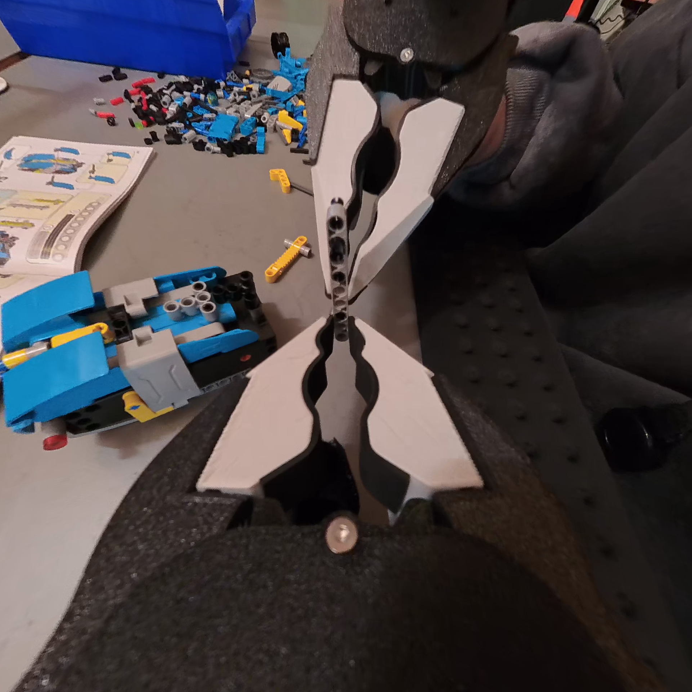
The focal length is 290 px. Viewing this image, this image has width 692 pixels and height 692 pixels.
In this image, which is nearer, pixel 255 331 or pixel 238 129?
pixel 255 331

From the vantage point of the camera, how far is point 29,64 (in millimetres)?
379

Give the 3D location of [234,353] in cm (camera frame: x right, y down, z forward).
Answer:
(-6.2, 0.4, 16.3)

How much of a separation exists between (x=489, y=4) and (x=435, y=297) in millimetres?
147

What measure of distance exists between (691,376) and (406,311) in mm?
156

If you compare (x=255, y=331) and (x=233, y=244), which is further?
(x=233, y=244)

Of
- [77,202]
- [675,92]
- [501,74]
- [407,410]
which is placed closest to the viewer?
[407,410]

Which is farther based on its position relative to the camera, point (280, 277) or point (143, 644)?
point (280, 277)

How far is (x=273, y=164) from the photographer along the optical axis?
322mm

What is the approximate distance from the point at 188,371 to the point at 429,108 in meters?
0.170

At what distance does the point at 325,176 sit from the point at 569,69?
198 mm

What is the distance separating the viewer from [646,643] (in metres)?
0.123

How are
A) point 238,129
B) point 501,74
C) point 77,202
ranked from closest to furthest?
point 501,74 < point 77,202 < point 238,129

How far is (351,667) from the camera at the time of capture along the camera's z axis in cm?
3.8

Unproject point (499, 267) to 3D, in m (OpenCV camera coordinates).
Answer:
(0.128, -0.066, 0.243)

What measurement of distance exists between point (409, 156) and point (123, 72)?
51.6cm

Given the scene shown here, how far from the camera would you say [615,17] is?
2.566m

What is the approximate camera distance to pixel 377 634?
0.041 metres

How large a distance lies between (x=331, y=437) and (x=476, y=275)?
170 mm

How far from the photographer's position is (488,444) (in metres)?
0.072

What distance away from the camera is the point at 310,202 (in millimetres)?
294

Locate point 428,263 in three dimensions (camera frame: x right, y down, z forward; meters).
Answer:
(0.068, -0.069, 0.243)

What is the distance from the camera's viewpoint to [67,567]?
130 mm
